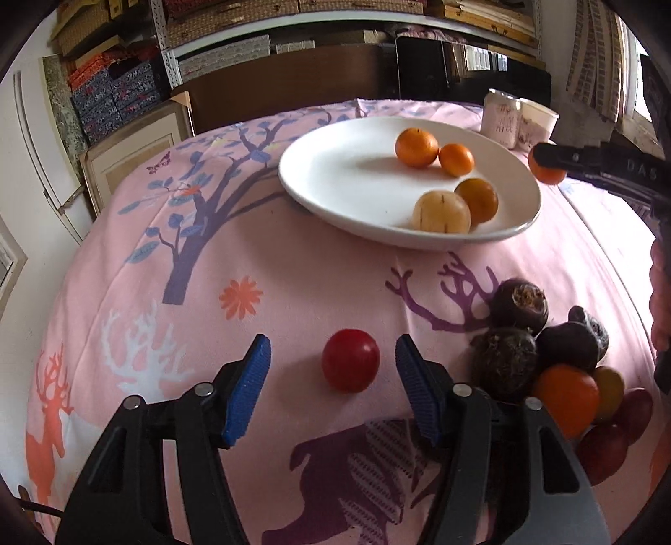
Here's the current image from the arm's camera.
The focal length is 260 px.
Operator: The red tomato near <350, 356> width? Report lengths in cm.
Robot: 2.7cm.
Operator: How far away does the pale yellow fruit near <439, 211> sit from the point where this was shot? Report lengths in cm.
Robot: 14.7cm.
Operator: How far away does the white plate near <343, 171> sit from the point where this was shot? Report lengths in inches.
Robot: 9.9in.
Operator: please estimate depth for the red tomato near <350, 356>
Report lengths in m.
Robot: 0.114m.
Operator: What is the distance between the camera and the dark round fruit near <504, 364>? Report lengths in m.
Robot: 0.101m.
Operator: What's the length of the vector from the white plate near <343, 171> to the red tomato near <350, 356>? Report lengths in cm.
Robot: 20.1cm.
